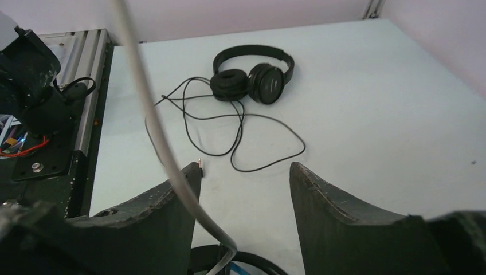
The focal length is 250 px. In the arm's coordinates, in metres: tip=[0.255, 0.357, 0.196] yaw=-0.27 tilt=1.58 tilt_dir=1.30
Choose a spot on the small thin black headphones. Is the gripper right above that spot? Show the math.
Small thin black headphones: at (233, 85)
Where the gripper would land: (242, 254)
Error right in the picture ≈ -0.016 m
Error up in the picture ≈ 0.251 m
Picture right, in the arm's axes = (cos(yaw), sin(yaw)) = (cos(-0.27), sin(-0.27)) = (0.964, -0.267)
Picture up, in the arm's axes = (-sin(yaw), cos(yaw)) = (0.267, 0.964)
Move = error right * picture right + error up * picture up = -0.016 * (0.964, -0.267) + 0.251 * (0.267, 0.964) = (0.052, 0.246) m
Target = tip + move = (0.255, 0.357) + (0.052, 0.246) = (0.307, 0.603) m
Distance to move = sqrt(0.052^2 + 0.246^2) = 0.251 m
Lined up (within 0.02 m)? 0.251 >= 0.02, so no
